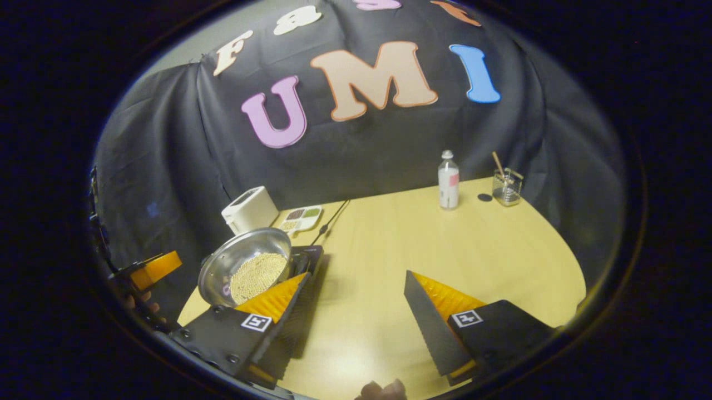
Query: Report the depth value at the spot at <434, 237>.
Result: around 0.432 metres
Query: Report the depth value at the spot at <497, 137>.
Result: around 0.482 metres
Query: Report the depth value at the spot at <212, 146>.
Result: around 0.619 metres
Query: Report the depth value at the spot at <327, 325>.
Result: around 0.271 metres
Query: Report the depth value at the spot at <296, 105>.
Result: around 0.518 metres
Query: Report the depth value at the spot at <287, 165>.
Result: around 0.665 metres
